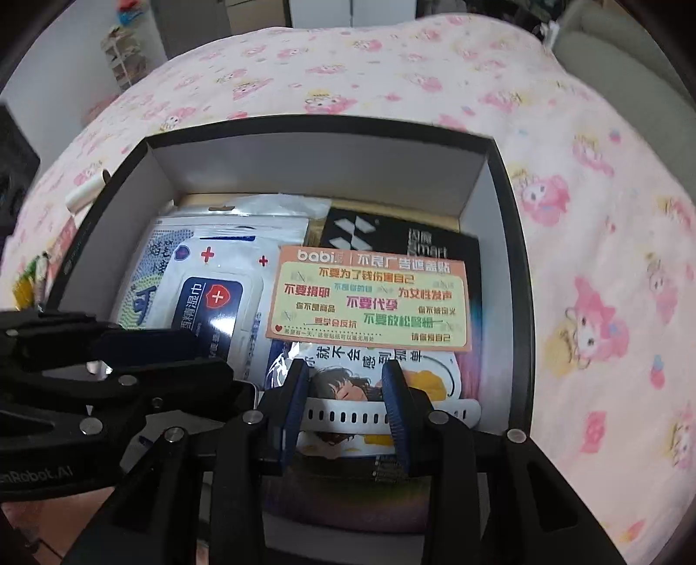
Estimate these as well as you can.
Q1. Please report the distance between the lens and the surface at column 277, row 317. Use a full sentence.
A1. The distance between the lens and the surface at column 277, row 317 is 5.3 inches.

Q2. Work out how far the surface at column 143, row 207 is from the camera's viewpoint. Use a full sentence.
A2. In this image, the depth of the surface at column 143, row 207 is roughly 7.6 inches.

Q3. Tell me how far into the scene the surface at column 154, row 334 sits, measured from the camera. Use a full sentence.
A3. Relative to the camera, the surface at column 154, row 334 sits at a depth of 4.2 inches.

